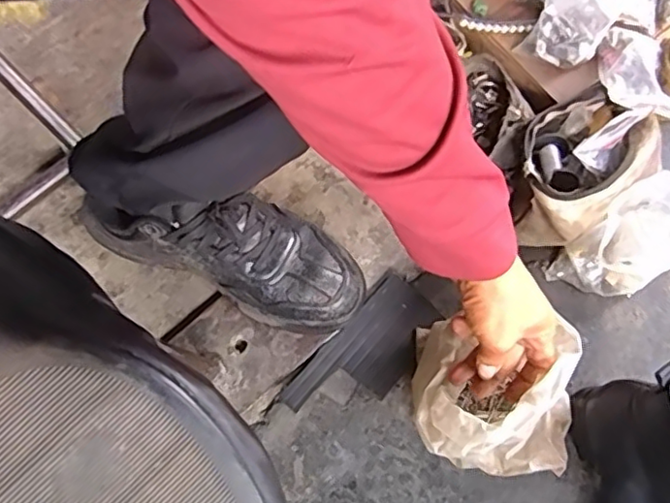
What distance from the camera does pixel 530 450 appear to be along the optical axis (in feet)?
1.70

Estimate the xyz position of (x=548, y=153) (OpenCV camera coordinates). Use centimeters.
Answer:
(19.4, -8.8, 55.0)

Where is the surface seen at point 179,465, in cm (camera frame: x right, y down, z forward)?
(-5.1, 7.1, 20.8)

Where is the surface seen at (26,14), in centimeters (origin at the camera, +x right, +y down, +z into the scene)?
(-20.1, -15.5, 44.1)

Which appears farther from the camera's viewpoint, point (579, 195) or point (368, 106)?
point (579, 195)

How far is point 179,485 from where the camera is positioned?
20.8 centimetres

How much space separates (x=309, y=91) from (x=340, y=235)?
333 millimetres

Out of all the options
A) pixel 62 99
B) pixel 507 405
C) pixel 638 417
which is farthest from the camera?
pixel 62 99

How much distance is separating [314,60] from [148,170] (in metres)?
0.24

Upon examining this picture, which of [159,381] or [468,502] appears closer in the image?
[159,381]

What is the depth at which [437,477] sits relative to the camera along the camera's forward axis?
54.3 cm

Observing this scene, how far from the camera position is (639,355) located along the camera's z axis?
55.6 centimetres

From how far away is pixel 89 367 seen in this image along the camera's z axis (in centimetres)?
20.8

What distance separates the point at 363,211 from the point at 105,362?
435 mm

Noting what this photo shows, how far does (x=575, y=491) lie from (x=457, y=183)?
337 millimetres

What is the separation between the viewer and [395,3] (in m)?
0.26

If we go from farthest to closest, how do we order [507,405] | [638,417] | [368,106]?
[507,405], [638,417], [368,106]

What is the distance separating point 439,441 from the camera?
0.48m

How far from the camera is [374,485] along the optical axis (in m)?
0.55

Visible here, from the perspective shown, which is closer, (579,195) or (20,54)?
(579,195)

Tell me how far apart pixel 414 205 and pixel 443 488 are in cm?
29.9

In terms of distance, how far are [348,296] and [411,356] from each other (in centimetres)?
8.4

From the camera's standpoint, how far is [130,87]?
449 mm
